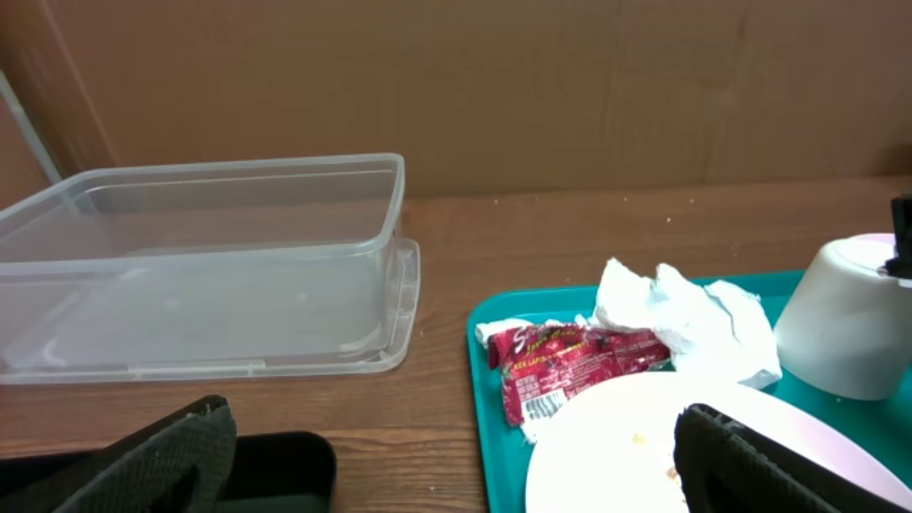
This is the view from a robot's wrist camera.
Left or right: where is the white cup relative to the jaws? Format: JSON

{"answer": "right"}

How far ahead of your fingertips is the white cup, counting only the way the gripper faces in inches? Format: JSON

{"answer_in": 6.5}

